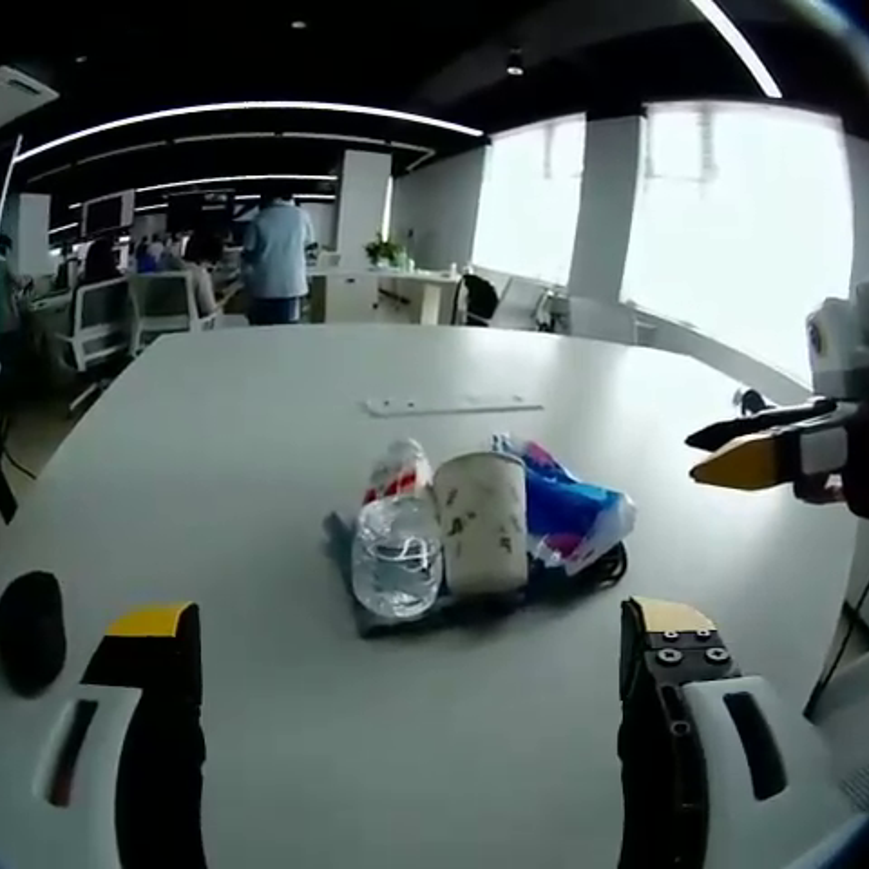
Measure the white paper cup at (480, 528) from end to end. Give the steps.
Physical span ≈ 9.0 cm
Opposite edges: (478, 453), (482, 592)
Span in the image = √((482 − 478)² + (592 − 453)²) = 139 px
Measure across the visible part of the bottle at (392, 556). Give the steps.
Physical span ≈ 5.7 cm
Opposite edges: (352, 556), (440, 556)
Span in the image = 440 − 352 = 88 px
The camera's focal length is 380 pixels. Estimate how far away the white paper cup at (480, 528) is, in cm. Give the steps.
Depth = focal length × physical span ÷ span in the image = 380 × 9.0 ÷ 139 = 24.6 cm
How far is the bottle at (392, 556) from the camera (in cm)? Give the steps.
Depth = focal length × physical span ÷ span in the image = 380 × 5.7 ÷ 88 = 24.6 cm
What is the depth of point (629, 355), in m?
1.16
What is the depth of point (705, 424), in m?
0.65
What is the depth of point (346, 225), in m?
4.89
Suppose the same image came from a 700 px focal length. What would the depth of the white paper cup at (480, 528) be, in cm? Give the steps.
Depth = focal length × physical span ÷ span in the image = 700 × 9.0 ÷ 139 = 45.3 cm
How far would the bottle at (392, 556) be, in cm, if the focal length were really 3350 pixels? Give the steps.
Depth = focal length × physical span ÷ span in the image = 3350 × 5.7 ÷ 88 = 217.0 cm
